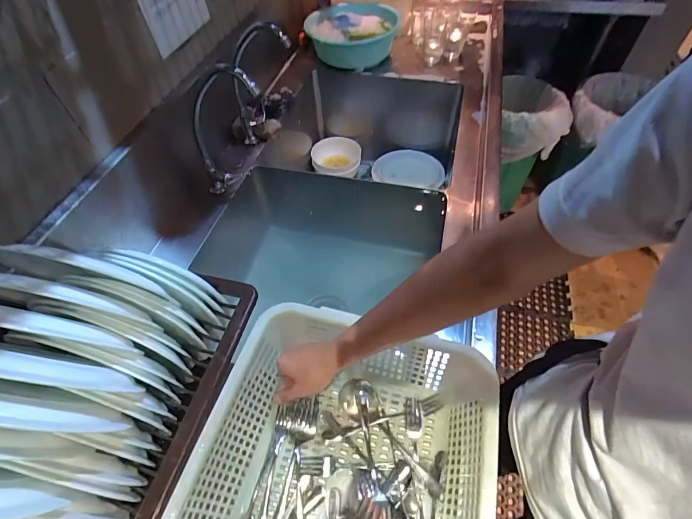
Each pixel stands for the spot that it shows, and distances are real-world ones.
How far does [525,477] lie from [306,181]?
748 mm

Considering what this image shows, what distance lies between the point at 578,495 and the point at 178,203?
95.5 centimetres

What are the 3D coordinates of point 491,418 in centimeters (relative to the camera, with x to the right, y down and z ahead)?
(17.8, 19.4, 44.4)

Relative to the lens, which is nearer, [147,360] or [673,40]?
[147,360]

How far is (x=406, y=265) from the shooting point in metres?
0.975

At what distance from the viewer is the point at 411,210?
0.930 m

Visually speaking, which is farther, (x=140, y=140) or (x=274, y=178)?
(x=274, y=178)

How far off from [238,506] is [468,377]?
36.6cm

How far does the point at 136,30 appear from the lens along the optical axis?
0.703 m

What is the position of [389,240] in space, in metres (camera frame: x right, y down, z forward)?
(0.115, -0.050, 0.972)

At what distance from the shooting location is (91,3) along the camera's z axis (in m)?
0.611

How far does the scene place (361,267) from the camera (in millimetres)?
993

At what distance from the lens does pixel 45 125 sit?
0.562 meters

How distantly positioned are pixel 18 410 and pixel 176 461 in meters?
0.179

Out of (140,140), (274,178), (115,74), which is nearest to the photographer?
(115,74)

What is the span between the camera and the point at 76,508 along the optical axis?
383 mm

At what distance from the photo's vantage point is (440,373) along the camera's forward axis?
21.59 inches

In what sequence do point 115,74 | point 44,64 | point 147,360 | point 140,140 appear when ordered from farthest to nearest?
1. point 140,140
2. point 115,74
3. point 44,64
4. point 147,360

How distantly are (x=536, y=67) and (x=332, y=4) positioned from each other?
4.224 feet

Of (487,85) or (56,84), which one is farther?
(487,85)

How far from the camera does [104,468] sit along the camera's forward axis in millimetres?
405

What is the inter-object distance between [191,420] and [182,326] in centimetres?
12.6

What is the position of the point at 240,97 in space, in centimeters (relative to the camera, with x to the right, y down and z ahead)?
(-25.9, -39.8, 89.3)
